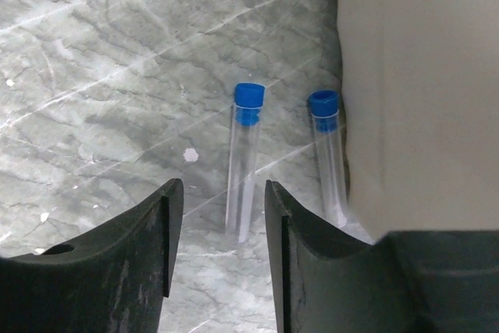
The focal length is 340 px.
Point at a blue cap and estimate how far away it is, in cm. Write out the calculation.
Location: (250, 92)
Opposite edges: (249, 83), (249, 125)
Apparent span = 125 - 83 = 42 px
Physical span ≈ 1.8 cm
Distance from the camera = focal length · physical span / apparent span = 340 · 1.8 / 42 = 14.6 cm
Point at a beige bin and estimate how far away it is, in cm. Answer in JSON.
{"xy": [449, 23], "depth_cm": 8.7}
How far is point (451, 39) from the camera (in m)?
0.087
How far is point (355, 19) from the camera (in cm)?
13.0
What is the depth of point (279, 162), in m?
0.176
